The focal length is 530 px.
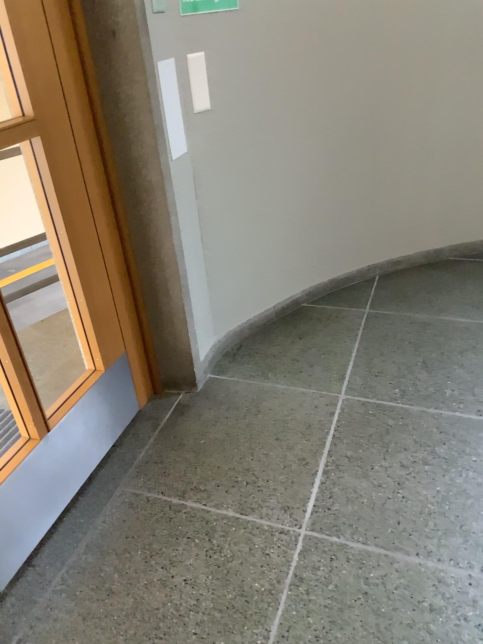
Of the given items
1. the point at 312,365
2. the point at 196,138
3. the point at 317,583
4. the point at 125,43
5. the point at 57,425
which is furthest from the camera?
the point at 312,365

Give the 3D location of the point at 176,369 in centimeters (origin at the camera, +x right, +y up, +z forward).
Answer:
(-28, -24, 231)

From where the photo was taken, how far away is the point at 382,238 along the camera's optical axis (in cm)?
310

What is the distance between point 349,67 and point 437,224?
112 cm

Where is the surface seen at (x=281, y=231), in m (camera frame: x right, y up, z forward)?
(0.21, 0.42, 2.68)

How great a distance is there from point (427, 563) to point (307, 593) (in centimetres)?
37

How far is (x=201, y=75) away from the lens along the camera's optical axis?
206 centimetres

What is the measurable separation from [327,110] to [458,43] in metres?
0.81

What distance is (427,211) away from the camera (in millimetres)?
3113

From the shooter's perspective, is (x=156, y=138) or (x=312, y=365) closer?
(x=156, y=138)

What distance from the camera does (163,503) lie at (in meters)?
1.83

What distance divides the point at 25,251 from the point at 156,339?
3.36 ft

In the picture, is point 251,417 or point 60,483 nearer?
point 60,483

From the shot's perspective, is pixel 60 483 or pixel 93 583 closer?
pixel 93 583

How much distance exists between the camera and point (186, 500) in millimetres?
1835

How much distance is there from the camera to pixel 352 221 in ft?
9.64

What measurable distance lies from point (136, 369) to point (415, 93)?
1984 mm

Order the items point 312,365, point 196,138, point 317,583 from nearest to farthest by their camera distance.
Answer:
point 317,583 → point 196,138 → point 312,365

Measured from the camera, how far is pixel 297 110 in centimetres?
246

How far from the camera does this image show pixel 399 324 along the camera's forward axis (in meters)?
2.69

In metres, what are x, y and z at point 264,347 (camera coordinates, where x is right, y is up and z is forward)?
(0.12, -0.16, 2.61)

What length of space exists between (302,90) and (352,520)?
184 cm

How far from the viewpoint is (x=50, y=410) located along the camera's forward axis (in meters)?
1.84
